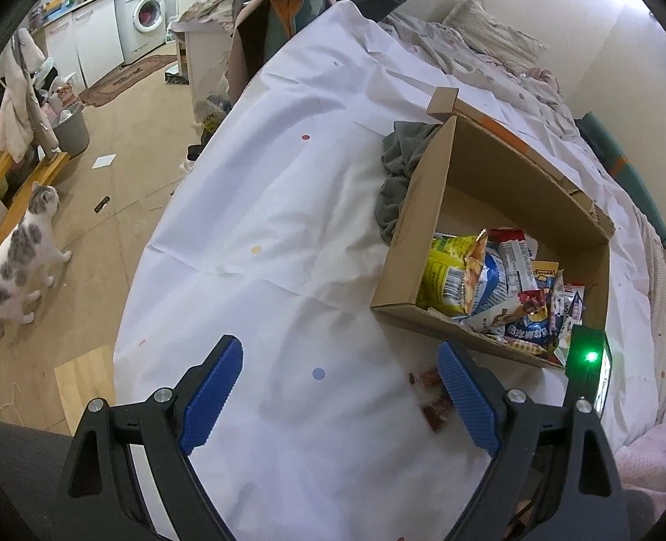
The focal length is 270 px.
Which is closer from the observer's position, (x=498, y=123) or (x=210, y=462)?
(x=210, y=462)

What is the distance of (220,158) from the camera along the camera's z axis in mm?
267

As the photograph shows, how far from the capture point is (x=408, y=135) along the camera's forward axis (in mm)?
318

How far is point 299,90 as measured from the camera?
312mm

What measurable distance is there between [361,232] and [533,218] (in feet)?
0.758

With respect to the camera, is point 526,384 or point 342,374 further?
point 526,384

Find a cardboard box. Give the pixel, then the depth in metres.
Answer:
(424,231), 0.182 metres

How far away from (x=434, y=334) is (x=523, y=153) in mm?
353

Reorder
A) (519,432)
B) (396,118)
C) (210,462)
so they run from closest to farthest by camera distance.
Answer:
(519,432) → (210,462) → (396,118)

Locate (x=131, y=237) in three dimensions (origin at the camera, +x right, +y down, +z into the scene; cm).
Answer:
(-69.9, -11.2, 73.2)

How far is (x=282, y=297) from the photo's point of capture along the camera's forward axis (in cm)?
23.6

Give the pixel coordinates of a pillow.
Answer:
(489, 35)

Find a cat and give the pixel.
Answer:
(20,258)

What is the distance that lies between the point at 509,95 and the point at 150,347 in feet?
3.522

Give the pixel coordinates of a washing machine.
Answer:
[146,22]

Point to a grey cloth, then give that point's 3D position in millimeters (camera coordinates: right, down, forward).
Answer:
(398, 171), at (83, -126, 318)

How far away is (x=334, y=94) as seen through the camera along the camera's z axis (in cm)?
36.5

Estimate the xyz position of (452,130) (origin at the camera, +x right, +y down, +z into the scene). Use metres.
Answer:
(0.102, -0.120, 0.191)

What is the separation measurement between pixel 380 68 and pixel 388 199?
335 millimetres

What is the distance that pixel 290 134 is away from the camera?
0.318 meters

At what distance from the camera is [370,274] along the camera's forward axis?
268mm

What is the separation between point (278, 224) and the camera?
0.272 m
